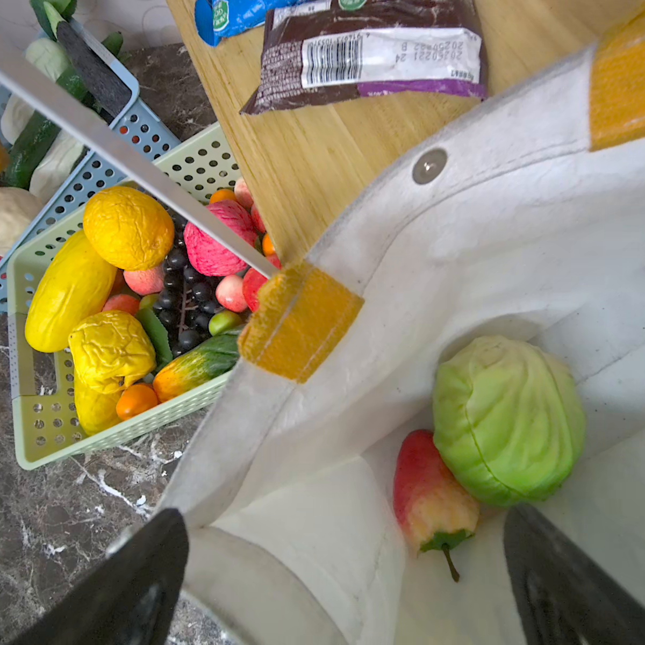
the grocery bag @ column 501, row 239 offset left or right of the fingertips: 73 millimetres right.
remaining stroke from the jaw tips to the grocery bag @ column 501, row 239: 101 millimetres.
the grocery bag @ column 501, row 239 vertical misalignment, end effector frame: 43 millimetres up.
